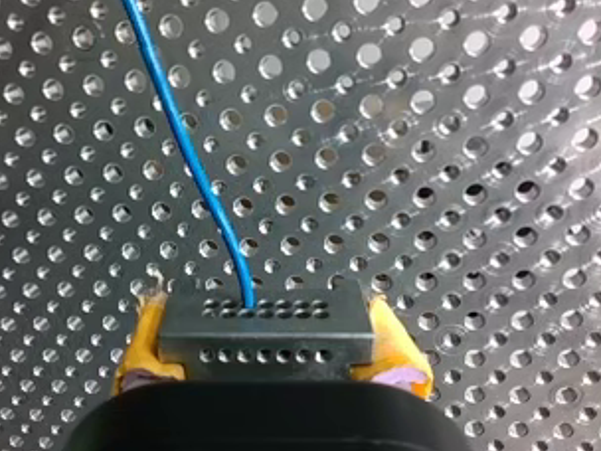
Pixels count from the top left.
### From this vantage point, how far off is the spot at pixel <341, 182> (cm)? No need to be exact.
26 cm.

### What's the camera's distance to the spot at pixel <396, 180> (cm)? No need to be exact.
26 cm.

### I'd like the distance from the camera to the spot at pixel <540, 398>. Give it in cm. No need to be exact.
29 cm.

